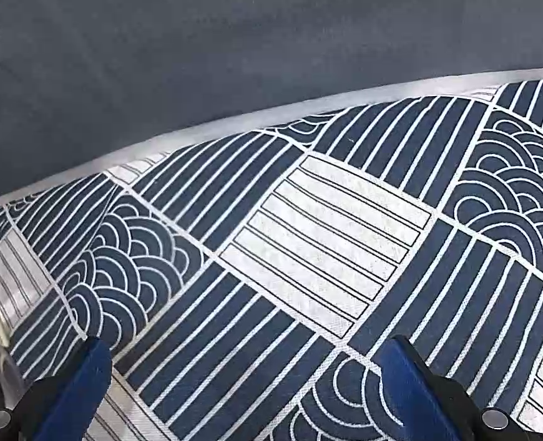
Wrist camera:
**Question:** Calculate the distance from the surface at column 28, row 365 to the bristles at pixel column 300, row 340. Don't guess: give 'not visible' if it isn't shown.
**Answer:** not visible

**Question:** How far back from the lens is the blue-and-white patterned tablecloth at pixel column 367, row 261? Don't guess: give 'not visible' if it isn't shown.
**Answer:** Roughly 6.2 inches

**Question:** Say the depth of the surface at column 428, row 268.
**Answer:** Roughly 5.9 inches

